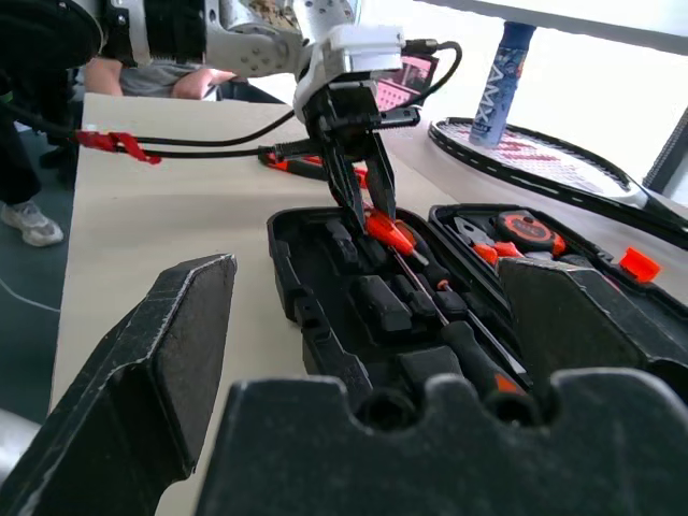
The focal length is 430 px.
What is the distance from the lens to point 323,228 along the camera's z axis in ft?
1.05

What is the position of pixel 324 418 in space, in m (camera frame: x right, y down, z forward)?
(-0.002, 0.018, 0.046)

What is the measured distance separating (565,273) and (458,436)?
0.04 m

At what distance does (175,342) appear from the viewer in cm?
6.5

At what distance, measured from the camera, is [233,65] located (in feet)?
1.06

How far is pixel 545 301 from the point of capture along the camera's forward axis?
8.1 centimetres

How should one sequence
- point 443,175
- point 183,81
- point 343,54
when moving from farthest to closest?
point 183,81, point 443,175, point 343,54

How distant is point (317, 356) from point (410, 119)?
213 mm

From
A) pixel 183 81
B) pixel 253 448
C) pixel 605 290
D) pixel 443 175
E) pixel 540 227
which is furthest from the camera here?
pixel 183 81

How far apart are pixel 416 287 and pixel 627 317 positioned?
21.7cm

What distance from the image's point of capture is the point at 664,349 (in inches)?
2.29

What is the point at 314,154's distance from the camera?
1.151ft

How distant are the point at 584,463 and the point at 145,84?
1.39 m

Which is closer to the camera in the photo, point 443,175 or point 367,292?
point 367,292

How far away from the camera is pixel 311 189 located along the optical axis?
1.405 ft

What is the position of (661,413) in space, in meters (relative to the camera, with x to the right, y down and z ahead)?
(0.034, 0.017, 0.045)

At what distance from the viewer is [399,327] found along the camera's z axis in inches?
9.74

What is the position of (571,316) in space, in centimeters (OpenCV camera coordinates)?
(4.0, 1.1, 7.3)

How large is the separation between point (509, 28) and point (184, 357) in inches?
26.27

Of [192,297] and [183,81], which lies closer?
[192,297]

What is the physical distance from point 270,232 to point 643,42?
0.65 m

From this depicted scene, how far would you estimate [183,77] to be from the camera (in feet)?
4.17
